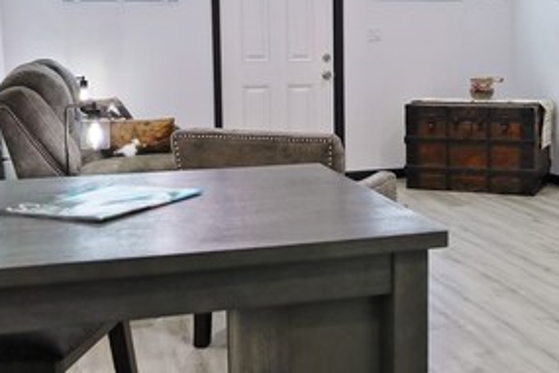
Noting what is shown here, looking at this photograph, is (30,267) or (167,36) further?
(167,36)

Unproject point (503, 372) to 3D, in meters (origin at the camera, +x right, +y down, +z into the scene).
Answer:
(0.80, 0.67, 2.93)

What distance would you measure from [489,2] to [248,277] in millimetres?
6171

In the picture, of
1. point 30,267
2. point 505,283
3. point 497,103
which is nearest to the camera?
point 30,267

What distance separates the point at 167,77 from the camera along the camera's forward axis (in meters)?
6.56

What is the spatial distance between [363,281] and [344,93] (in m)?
5.57

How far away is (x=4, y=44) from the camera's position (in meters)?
6.29

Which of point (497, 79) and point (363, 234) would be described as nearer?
point (363, 234)

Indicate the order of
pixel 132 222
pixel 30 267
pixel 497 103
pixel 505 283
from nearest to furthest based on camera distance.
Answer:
1. pixel 30 267
2. pixel 132 222
3. pixel 505 283
4. pixel 497 103

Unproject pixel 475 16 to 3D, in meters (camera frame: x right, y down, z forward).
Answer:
(1.68, -1.46, 6.89)

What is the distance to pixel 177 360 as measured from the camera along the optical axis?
327 centimetres

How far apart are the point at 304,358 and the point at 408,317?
0.19 metres

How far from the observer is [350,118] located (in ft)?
22.5

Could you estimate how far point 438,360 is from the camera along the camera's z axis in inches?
121

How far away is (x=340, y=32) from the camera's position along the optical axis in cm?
672

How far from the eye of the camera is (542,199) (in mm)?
5984

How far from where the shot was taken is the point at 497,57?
6972 mm

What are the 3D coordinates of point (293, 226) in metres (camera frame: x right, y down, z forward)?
(0.02, 0.06, 1.35)

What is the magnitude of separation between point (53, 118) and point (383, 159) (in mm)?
3718

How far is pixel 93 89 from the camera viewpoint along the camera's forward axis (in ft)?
21.3

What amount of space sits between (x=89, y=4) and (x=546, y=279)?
4.05m

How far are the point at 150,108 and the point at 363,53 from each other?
69.0 inches

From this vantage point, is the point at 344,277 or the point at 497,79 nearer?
the point at 344,277
